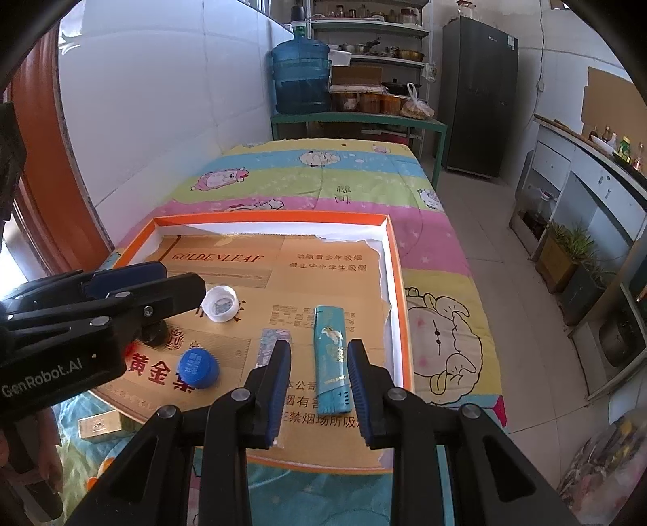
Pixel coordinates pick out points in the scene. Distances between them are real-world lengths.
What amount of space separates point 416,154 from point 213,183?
6.706 feet

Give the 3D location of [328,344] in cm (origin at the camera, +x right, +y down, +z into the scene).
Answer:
(0.5, 4.3, 16.8)

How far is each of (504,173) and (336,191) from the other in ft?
7.66

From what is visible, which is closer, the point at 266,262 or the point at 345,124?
the point at 266,262

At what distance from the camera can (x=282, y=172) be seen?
42.0cm

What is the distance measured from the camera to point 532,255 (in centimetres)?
98.1

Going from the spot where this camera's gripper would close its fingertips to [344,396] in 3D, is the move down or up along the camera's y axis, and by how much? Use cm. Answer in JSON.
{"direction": "down", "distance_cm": 3.5}

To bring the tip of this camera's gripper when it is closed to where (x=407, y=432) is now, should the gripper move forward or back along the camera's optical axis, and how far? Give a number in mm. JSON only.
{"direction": "back", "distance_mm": 69}

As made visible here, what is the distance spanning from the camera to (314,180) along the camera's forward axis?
388mm

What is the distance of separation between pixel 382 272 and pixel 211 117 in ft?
2.07

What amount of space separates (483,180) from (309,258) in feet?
7.49

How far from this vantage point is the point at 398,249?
0.854 feet

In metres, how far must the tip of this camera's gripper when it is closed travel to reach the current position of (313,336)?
0.06

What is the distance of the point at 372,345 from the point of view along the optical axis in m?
0.18

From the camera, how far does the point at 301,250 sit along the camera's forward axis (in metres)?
0.26

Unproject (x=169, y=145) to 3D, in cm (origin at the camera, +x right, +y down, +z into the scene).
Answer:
(-31.8, -28.7, 38.9)

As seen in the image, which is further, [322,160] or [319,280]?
[322,160]

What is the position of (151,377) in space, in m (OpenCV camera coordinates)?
(-0.140, 0.078, 0.158)

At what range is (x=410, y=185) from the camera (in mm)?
380

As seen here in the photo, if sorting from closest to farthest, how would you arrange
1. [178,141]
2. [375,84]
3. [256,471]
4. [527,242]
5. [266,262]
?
[256,471], [266,262], [178,141], [375,84], [527,242]

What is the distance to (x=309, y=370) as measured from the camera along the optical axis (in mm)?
168

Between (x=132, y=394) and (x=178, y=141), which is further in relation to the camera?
(x=178, y=141)

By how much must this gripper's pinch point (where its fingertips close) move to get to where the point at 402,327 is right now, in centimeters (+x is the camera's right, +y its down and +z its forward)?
(5.5, -0.5, 3.4)

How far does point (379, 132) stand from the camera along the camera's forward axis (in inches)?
60.66

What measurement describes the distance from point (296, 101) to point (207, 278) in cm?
109.1

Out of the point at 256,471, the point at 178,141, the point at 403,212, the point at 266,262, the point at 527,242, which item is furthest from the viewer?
the point at 527,242

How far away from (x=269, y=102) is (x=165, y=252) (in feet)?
3.27
